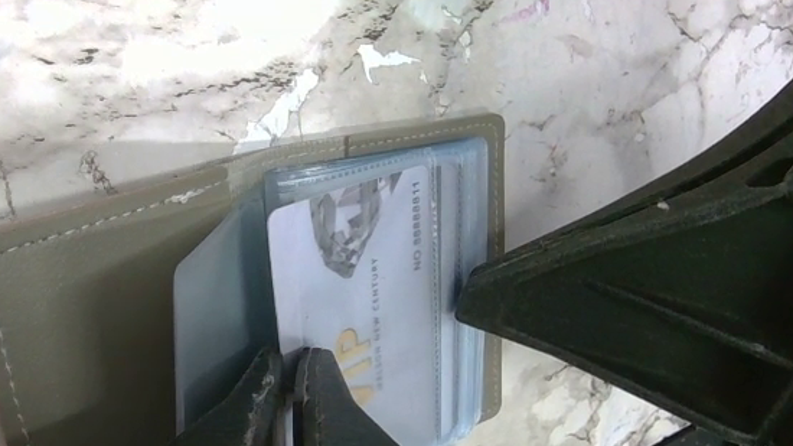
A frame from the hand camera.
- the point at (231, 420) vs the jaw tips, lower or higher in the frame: lower
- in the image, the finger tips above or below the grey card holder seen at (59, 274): below
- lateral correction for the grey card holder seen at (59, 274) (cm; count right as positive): -4.9
